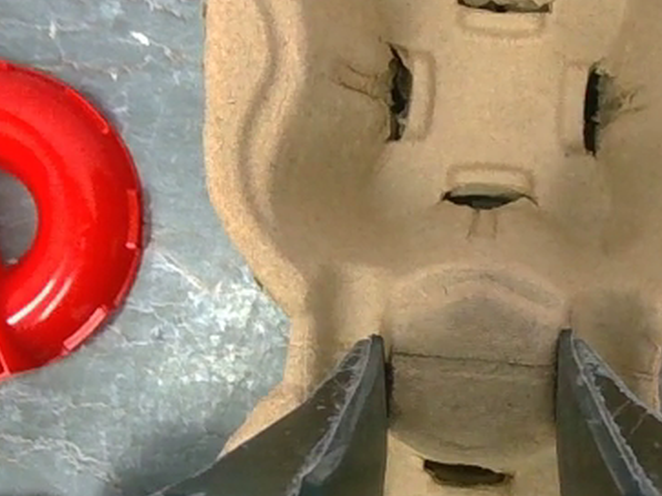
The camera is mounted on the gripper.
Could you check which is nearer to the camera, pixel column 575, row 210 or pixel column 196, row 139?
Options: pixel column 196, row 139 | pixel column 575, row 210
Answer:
pixel column 575, row 210
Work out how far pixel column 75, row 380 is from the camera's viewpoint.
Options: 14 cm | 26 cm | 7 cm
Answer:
26 cm
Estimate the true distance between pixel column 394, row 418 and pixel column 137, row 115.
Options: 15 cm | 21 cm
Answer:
15 cm
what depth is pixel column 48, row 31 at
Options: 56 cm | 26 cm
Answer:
26 cm
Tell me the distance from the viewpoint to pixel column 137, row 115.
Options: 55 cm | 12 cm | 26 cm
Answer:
26 cm
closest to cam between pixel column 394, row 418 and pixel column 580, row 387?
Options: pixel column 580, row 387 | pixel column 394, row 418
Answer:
pixel column 580, row 387
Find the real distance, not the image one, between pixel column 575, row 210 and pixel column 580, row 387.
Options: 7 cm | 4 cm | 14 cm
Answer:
7 cm
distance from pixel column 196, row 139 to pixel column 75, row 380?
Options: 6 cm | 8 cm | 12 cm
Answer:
8 cm
